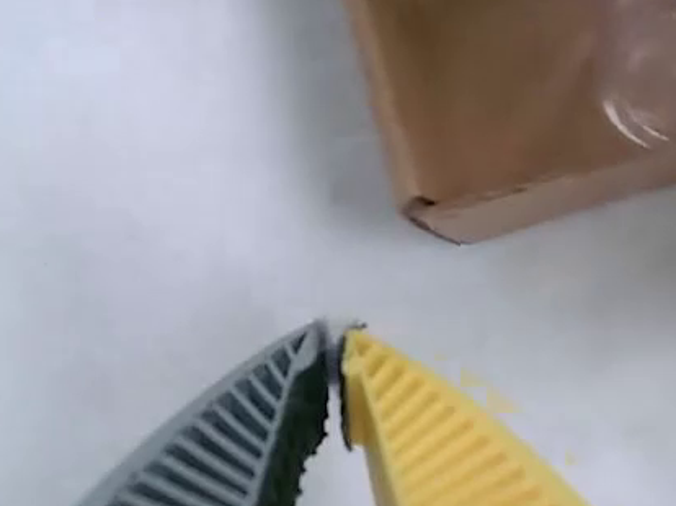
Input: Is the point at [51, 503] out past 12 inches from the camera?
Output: Nope.
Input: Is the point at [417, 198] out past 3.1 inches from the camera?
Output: Yep.
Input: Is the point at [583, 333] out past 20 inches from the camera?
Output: Nope.
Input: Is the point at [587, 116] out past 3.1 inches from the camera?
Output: Yep.
